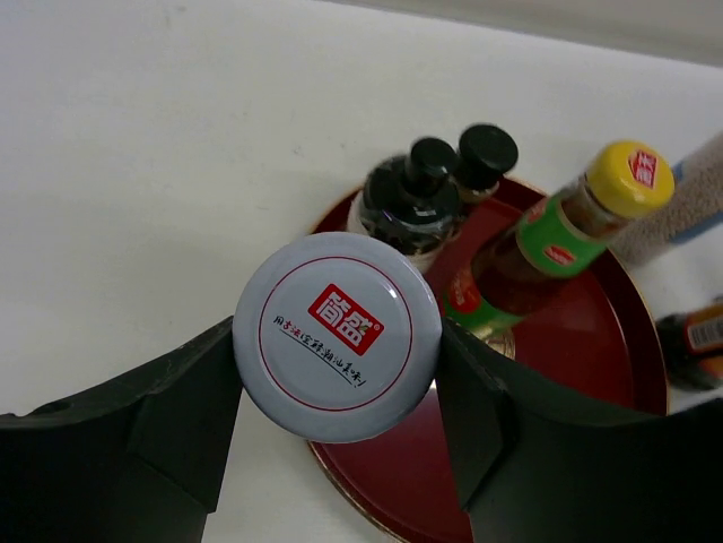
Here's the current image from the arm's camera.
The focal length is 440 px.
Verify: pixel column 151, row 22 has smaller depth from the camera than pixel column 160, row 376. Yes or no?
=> no
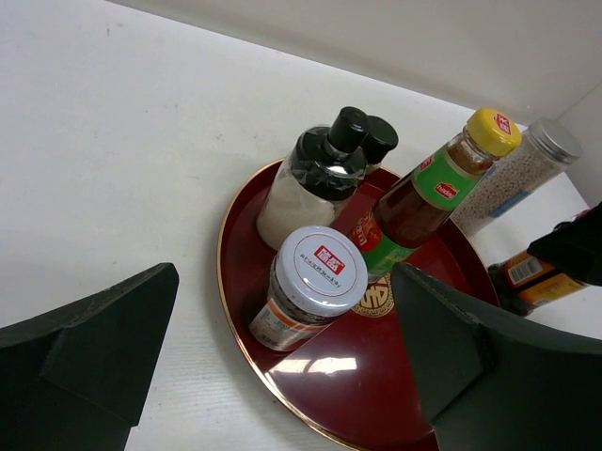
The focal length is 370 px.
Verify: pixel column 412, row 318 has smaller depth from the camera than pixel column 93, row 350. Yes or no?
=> no
